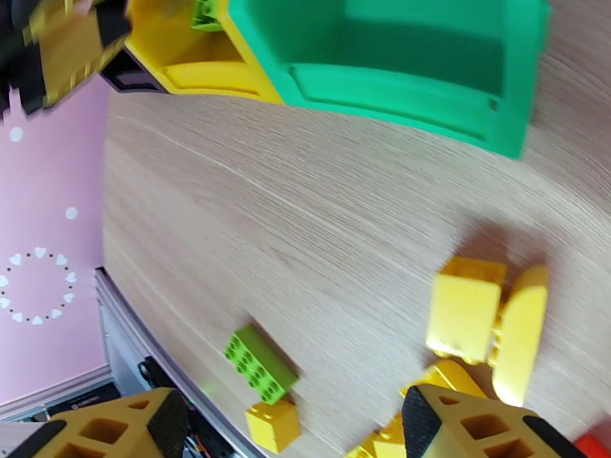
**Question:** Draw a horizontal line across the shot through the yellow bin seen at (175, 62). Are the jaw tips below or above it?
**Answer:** below

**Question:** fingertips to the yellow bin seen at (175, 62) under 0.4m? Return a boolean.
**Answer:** true

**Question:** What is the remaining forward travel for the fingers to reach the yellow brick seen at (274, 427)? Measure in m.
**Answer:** 0.097m

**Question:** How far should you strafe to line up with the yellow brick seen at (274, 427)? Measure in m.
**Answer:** left 0.015m

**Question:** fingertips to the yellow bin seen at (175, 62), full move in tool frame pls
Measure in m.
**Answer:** left 0.087m, up 0.095m and forward 0.202m

